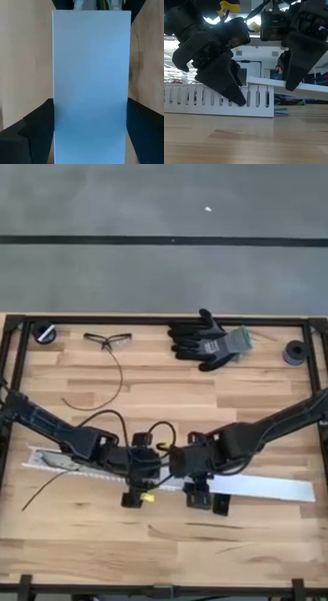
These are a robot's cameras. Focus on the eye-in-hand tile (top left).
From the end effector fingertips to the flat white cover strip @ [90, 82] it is 0.026 metres.
